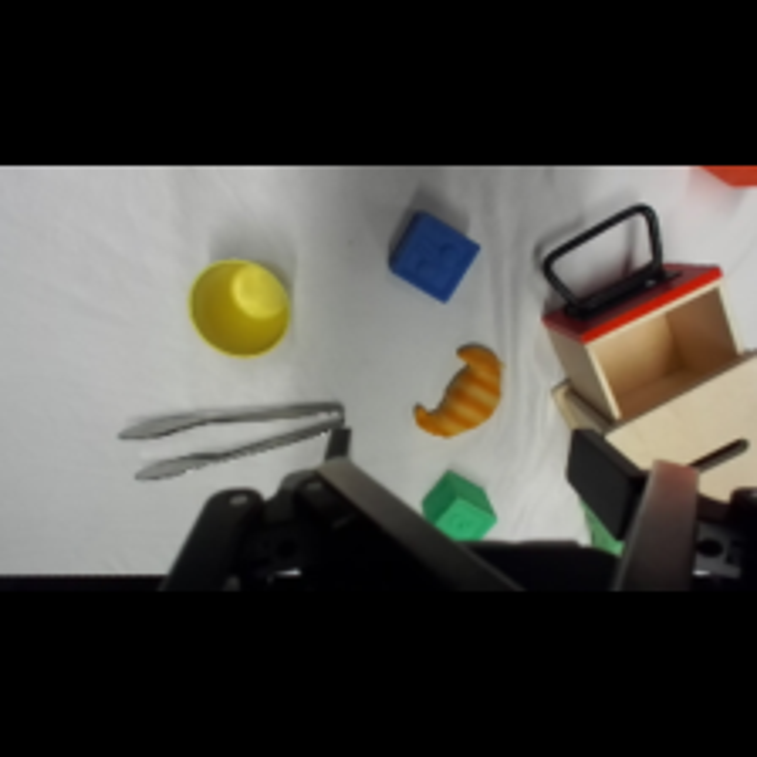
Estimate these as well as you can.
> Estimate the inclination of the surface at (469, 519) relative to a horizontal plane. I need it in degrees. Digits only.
2
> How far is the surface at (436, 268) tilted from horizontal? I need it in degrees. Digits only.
1
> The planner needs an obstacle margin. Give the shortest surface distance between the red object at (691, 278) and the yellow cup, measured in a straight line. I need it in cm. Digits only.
24.8
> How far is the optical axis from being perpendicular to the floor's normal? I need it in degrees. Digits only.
69
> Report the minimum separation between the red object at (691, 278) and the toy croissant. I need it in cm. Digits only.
5.7
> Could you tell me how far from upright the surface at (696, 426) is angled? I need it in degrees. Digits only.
87
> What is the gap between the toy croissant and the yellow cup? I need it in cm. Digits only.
16.4
